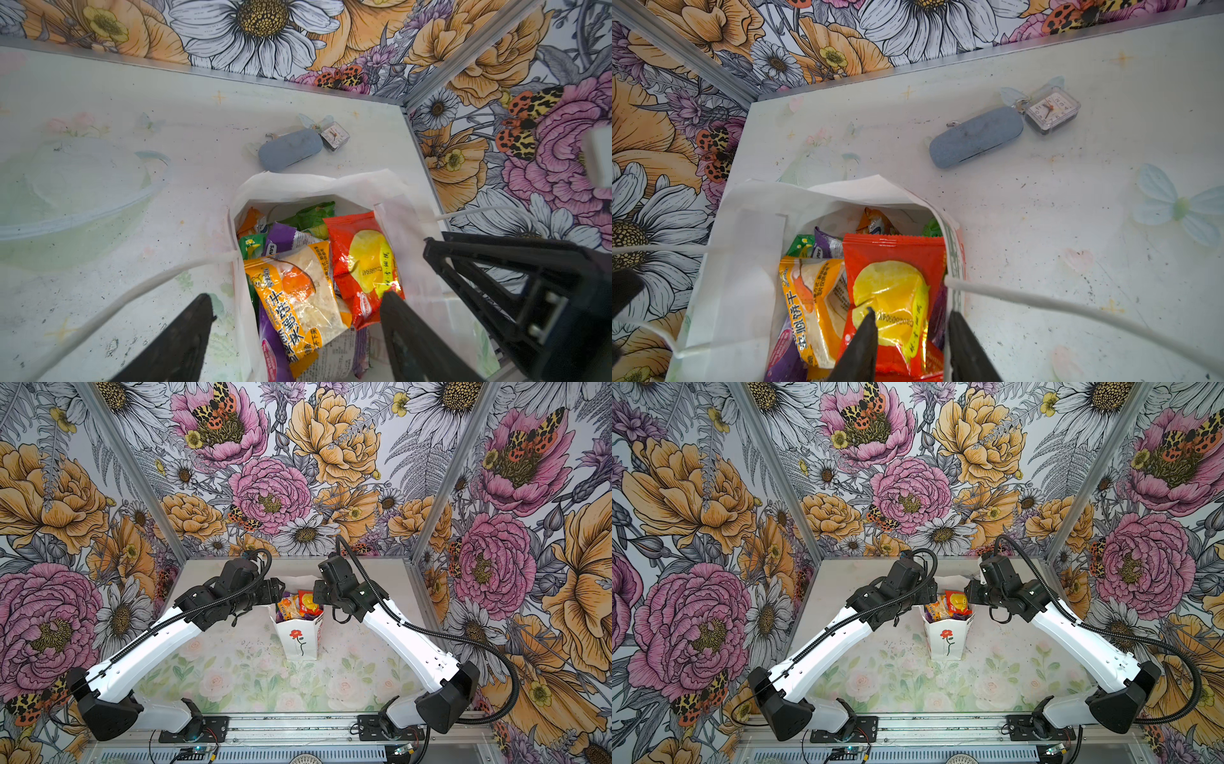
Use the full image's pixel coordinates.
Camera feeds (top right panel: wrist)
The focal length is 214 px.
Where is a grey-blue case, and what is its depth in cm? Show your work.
Position in the image: (976, 139)
Opposite edges: (968, 120), (983, 152)
Span in the image = sqrt((983 - 968)**2 + (152 - 120)**2) = 35 px
Real span ~ 6.0 cm
Distance from the camera = focal length * real span / span in the image = 214 * 6.0 / 35 = 36.7 cm
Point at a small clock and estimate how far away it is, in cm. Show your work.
Position in the image: (1050, 110)
Opposite edges: (1040, 93), (1061, 125)
Span in the image = sqrt((1061 - 1040)**2 + (125 - 93)**2) = 38 px
Real span ~ 6.4 cm
Distance from the camera = focal length * real span / span in the image = 214 * 6.4 / 38 = 36.0 cm
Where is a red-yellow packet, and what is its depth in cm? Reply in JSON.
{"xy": [893, 284], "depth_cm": 14.4}
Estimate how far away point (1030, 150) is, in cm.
36.2
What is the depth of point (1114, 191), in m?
0.310
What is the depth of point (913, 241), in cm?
15.4
